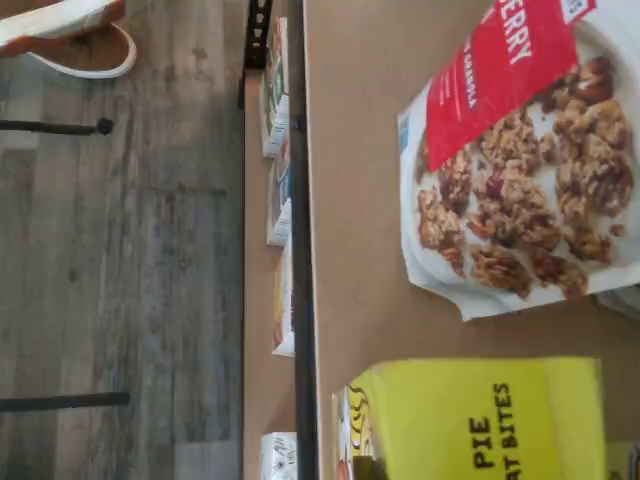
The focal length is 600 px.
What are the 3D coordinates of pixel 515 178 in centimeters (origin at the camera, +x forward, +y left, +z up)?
(22.3, -6.9, 2.7)

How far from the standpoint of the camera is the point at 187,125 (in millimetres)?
1111

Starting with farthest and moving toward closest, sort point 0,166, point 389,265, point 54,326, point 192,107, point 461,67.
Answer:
point 192,107 > point 0,166 > point 54,326 > point 389,265 > point 461,67

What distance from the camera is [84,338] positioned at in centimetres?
96.1

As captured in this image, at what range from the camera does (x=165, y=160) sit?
3.546 feet

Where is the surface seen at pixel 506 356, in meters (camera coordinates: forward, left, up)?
(0.301, -0.088, -0.052)

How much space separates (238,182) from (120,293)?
11.08 inches

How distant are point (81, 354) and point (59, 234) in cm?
20.6

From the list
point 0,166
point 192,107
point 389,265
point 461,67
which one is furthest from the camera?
point 192,107

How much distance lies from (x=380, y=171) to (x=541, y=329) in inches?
4.55

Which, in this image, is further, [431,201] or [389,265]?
[389,265]

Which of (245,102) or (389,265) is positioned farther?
(245,102)

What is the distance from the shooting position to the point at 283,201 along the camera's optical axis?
827 millimetres

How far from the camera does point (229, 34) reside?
119.2cm

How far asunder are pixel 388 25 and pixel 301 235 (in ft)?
0.43

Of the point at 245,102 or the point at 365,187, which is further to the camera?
the point at 245,102

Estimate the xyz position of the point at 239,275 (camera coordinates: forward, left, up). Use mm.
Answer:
(1038, 154, -42)

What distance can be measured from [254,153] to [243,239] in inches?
5.93

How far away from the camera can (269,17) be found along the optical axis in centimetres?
96.3

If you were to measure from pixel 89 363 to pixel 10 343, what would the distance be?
0.12 metres

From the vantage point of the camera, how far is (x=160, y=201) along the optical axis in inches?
41.50

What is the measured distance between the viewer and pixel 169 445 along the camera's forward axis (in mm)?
933

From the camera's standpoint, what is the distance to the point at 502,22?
0.771ft
